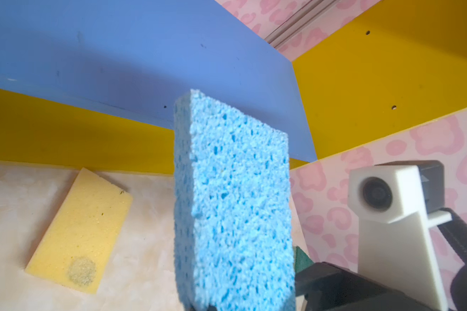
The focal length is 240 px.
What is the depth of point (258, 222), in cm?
11.6
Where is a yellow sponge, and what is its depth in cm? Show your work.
Pixel: (69, 259)
Endpoints: (53, 219), (111, 251)
Apparent size = sqrt((111 - 53)**2 + (251 - 219)**2) = 66 px
Real size ~ 6.7 cm
Depth = focal length * real size / apparent size = 240 * 6.7 / 66 = 24.4 cm
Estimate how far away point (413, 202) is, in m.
0.139
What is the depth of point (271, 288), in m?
0.117
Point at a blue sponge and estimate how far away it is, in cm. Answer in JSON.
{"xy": [235, 273], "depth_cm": 10.2}
